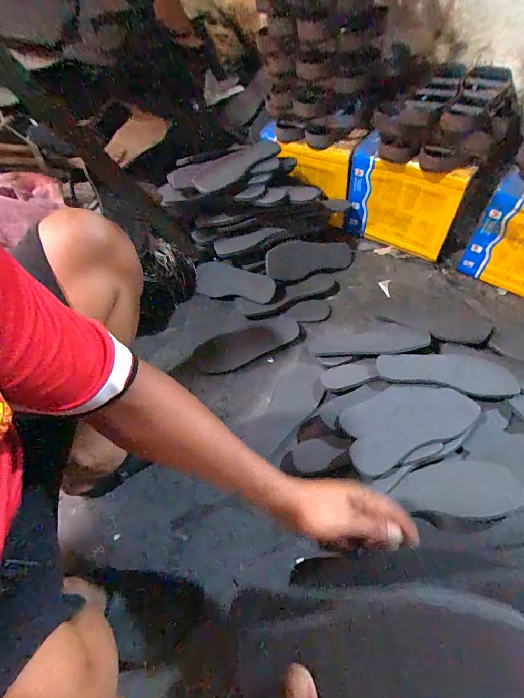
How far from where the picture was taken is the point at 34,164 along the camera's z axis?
2.617ft

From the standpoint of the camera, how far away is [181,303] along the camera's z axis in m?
0.855

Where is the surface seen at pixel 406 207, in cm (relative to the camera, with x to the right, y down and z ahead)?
(34.4, -33.6, 78.7)

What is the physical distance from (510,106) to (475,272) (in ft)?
1.102

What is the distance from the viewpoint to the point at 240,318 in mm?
805

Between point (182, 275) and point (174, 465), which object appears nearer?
point (174, 465)

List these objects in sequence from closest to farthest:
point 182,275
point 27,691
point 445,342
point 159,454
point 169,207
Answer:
point 27,691 → point 159,454 → point 445,342 → point 169,207 → point 182,275

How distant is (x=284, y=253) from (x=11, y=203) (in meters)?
0.544

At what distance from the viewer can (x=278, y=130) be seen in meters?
0.865

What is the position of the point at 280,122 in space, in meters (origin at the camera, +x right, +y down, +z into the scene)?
(0.046, -0.574, 0.840)

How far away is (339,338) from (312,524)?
0.508 m

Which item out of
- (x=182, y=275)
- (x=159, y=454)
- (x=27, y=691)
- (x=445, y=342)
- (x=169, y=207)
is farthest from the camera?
(x=182, y=275)

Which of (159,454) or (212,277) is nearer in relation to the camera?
(159,454)

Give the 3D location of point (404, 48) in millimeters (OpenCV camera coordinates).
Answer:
(329, -696, 767)

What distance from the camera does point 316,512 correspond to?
1.117 ft

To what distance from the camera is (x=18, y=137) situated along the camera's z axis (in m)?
0.796

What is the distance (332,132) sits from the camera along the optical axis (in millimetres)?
838

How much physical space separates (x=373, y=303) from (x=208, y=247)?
429 mm

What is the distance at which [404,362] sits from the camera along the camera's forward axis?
64.5cm

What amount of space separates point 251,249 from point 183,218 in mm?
172

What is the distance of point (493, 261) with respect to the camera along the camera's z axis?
0.734 m

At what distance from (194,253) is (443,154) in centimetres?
57.9

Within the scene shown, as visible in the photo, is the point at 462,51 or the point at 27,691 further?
the point at 462,51
